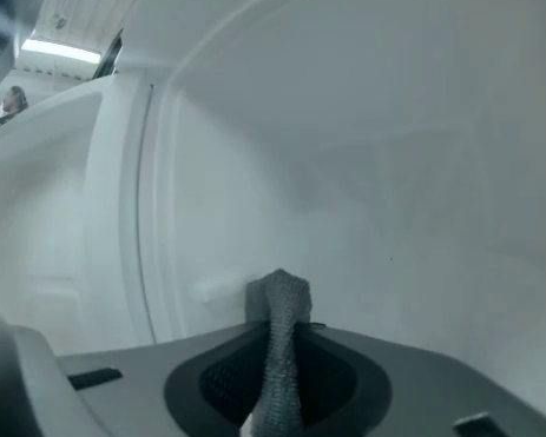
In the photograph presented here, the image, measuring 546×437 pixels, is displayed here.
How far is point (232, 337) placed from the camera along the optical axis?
73 millimetres

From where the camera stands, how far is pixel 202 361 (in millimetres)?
52

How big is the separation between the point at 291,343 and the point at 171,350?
6.0 centimetres

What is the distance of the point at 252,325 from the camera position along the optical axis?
0.09 meters

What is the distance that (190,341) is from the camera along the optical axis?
0.212 feet

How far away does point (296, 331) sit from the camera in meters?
0.09

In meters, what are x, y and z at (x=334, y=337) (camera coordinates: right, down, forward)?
(0.028, 0.054, 0.068)

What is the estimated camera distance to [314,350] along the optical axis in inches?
2.70

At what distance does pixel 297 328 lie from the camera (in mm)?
86

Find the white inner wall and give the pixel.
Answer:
[399, 172]

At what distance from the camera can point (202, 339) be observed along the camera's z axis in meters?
0.07

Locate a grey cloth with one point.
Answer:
[278, 389]

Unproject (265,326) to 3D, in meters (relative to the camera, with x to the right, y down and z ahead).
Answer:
(-0.004, 0.060, 0.088)
